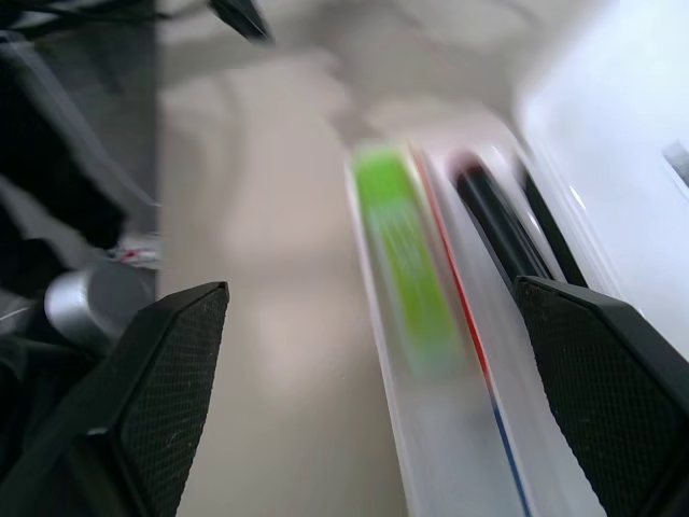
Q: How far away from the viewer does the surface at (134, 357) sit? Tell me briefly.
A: Close to 2.5 in.
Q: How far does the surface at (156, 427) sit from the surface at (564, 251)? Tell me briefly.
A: About 6.7 in.
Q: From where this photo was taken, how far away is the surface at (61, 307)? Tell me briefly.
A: 14.7 in, roughly.
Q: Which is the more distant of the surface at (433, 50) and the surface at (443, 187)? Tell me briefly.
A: Looks like the surface at (433, 50).
